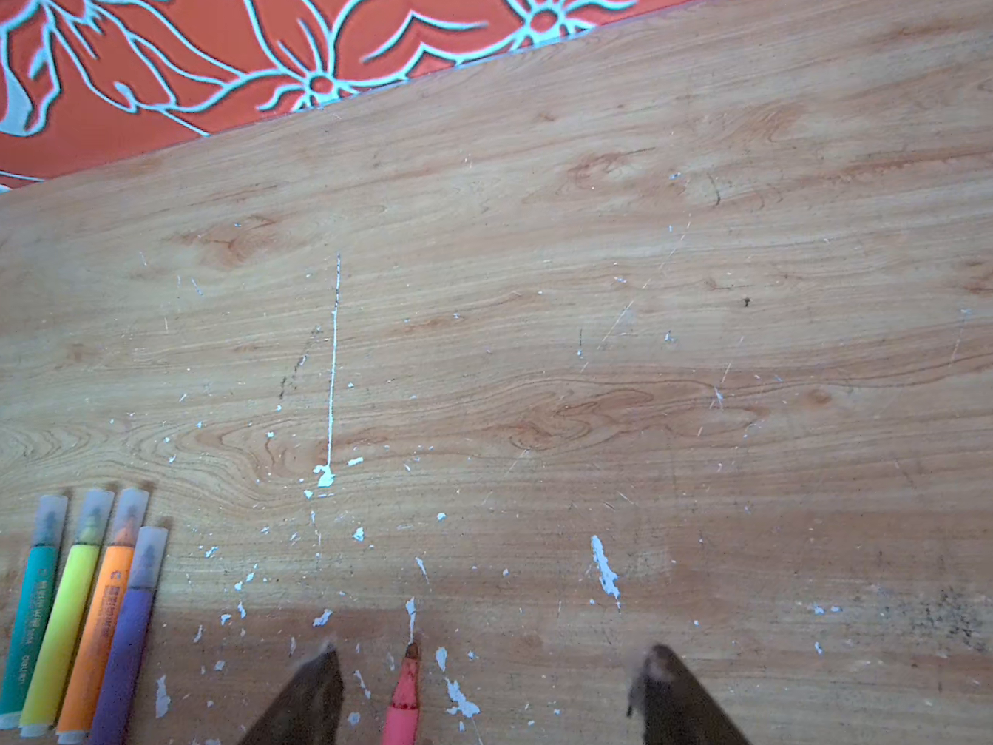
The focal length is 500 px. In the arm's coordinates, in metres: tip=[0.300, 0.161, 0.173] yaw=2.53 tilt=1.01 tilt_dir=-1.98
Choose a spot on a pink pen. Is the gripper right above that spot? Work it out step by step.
Pink pen: pixel (401, 720)
Spot straight below the gripper: (591, 680)
Offset right in the image ≈ -0.087 m
Offset up in the image ≈ -0.015 m
Image right, in the arm's axes = (cos(yaw), sin(yaw)) = (cos(2.53), sin(2.53)) = (-0.819, 0.574)
Image up, in the arm's axes = (-sin(yaw), cos(yaw)) = (-0.574, -0.819)
Move = offset right × image right + offset up × image up = -0.087 × (-0.819, 0.574) + (-0.015) × (-0.574, -0.819) = (0.080, -0.038) m
New position = tip + move = (0.300, 0.161) + (0.080, -0.038) = (0.380, 0.123) m
Length of the move = √(0.080² + (-0.038)²) = 0.089 m
Lined up (within 0.02 m)? 0.089 ≥ 0.02, so no
